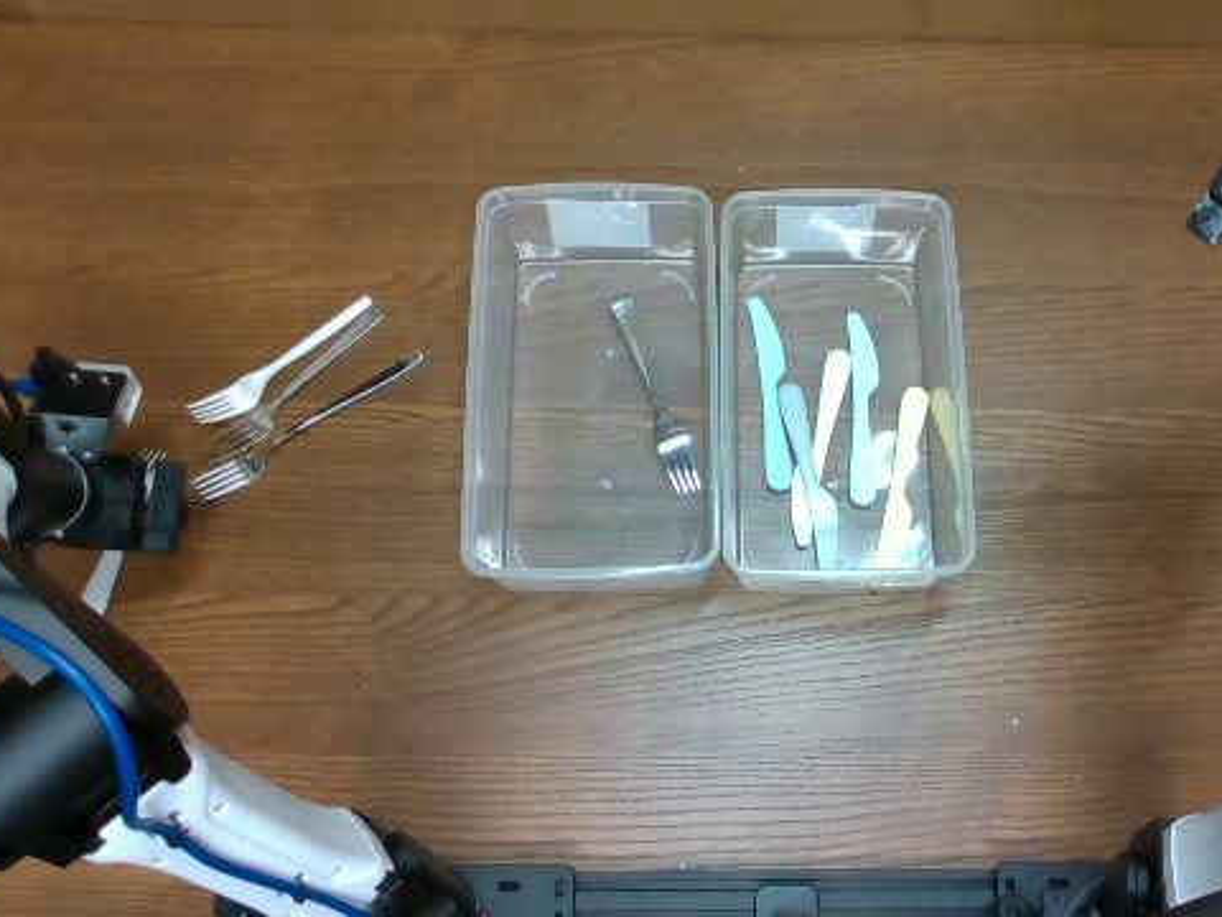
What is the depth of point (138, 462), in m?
0.80
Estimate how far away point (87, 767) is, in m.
0.47
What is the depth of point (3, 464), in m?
0.62
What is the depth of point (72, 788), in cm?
47.3
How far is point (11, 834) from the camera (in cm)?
46.5
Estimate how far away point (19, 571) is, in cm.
46.7
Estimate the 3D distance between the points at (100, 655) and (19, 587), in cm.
4.1
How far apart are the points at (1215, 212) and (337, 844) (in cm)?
59.9
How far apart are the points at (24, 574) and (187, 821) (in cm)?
13.9
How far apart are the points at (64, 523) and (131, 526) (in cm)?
4.2
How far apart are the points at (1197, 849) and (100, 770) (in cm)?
55.8
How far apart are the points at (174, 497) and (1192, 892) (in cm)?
71.6
